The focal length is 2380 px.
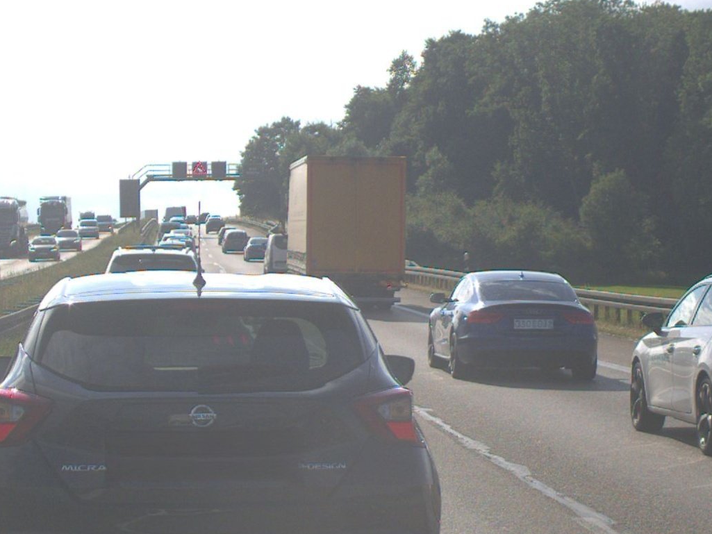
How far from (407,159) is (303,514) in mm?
52842

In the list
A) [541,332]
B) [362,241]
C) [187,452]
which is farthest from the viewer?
[362,241]

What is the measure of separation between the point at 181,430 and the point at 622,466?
10367 mm

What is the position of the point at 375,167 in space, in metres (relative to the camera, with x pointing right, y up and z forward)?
(0.50, 2.55, 60.99)

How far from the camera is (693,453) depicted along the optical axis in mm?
19331

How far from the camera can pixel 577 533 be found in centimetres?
1349

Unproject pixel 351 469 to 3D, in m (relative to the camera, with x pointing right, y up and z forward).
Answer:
(-0.02, -0.70, 8.32)

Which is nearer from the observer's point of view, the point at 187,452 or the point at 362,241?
the point at 187,452

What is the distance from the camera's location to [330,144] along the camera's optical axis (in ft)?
200

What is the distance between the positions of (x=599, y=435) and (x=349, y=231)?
4026 centimetres

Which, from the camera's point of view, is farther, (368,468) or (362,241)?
(362,241)

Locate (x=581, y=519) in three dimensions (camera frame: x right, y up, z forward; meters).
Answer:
(1.33, -1.48, 14.08)

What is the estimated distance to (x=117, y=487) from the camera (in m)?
8.12

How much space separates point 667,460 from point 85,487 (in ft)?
36.1

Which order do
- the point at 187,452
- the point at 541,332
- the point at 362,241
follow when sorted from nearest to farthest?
the point at 187,452
the point at 541,332
the point at 362,241

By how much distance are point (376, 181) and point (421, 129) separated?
176 centimetres

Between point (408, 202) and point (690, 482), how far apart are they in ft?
146

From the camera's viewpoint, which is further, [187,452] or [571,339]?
[571,339]

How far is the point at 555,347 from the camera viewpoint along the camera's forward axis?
96.2 feet

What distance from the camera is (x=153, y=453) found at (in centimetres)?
807

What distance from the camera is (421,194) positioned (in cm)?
6068

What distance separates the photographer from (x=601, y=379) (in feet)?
99.1

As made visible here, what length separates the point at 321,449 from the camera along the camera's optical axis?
27.0ft
